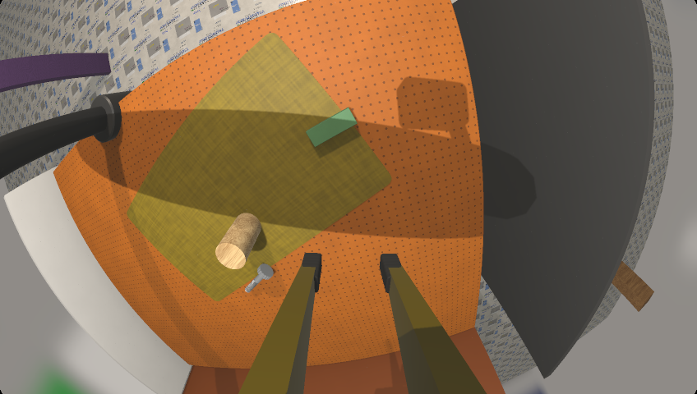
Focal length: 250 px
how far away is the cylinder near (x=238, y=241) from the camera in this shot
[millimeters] 313 mm
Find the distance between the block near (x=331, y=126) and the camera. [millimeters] 318 mm
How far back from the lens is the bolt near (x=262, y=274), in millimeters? 400 mm
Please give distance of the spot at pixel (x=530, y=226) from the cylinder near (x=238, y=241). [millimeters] 525 mm
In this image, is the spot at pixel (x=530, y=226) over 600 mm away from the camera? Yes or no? no
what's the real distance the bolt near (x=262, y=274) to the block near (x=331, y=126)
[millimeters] 274 mm
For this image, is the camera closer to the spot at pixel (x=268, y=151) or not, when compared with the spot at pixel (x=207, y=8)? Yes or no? yes
